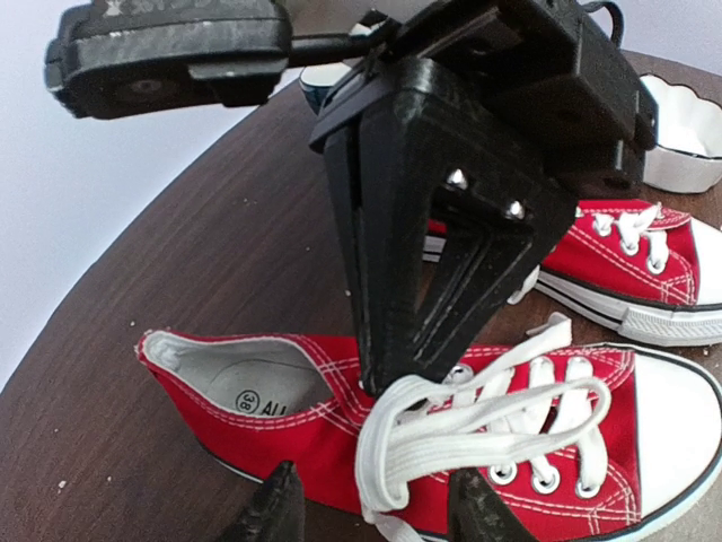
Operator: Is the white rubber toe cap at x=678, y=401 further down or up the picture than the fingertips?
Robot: In the picture, the white rubber toe cap at x=678, y=401 appears further up.
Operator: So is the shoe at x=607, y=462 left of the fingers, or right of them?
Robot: Right.
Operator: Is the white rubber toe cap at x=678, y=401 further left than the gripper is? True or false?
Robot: false
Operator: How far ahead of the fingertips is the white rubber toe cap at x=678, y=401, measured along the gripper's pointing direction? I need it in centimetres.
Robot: Estimated 1.6cm.
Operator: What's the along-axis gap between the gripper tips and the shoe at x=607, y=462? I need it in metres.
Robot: That'd be 0.006m.
